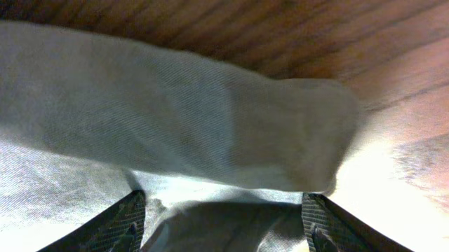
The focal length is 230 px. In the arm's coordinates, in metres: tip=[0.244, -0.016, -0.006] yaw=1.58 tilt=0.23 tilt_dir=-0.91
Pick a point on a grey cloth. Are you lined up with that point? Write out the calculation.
Grey cloth: at (123, 109)
Spot straight below the gripper: (222, 203)
Gap right in the picture ≈ -0.031 m
Gap up in the picture ≈ 0.046 m
Picture right, in the arm's axes = (cos(yaw), sin(yaw)) = (cos(1.58), sin(1.58)) = (-0.009, 1.000)
Picture up, in the arm's axes = (-sin(yaw), cos(yaw)) = (-1.000, -0.009)
Move = gap right * picture right + gap up * picture up = -0.031 * (-0.009, 1.000) + 0.046 * (-1.000, -0.009) = (-0.046, -0.031) m
Goal = tip + move = (0.244, -0.016) + (-0.046, -0.031) = (0.198, -0.047) m
Length of the move = sqrt((-0.046)^2 + (-0.031)^2) = 0.055 m
Lined up (within 0.02 m)? 0.055 >= 0.02, so no
